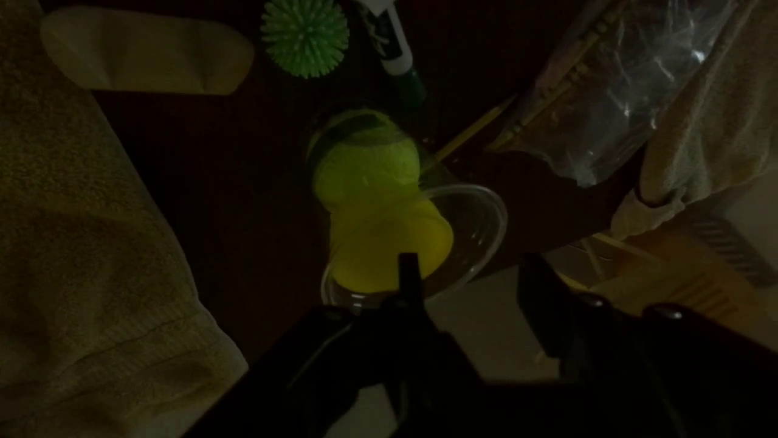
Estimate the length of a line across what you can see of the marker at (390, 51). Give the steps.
Physical size ≈ 1.7 cm
Edges: (377, 56), (409, 45)
Size in pixels = √((409 - 377)² + (56 - 45)²) = 34 px
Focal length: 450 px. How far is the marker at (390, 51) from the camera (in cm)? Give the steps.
Distance from the camera = focal length · physical size / size in pixels = 450 · 1.7 / 34 = 22.5 cm
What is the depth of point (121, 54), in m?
0.18
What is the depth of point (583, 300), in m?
0.13
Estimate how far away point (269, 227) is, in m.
0.30
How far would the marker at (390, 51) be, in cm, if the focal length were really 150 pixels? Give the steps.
Distance from the camera = focal length · physical size / size in pixels = 150 · 1.7 / 34 = 7.5 cm
